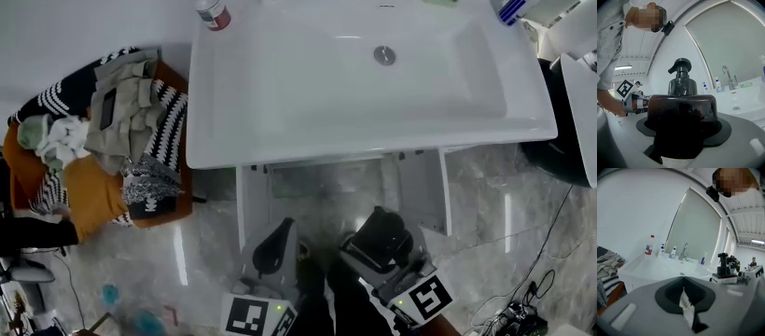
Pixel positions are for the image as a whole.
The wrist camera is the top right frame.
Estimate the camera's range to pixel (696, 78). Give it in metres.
Depth: 0.742m.
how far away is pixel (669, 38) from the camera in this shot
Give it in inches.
Close to 45.5in.
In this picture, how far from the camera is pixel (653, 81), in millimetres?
It's about 2309mm away.
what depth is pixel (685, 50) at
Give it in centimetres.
It's 82.8cm away.
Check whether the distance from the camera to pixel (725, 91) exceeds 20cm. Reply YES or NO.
YES.
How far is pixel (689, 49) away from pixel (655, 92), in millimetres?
Roughly 2294mm in a straight line.
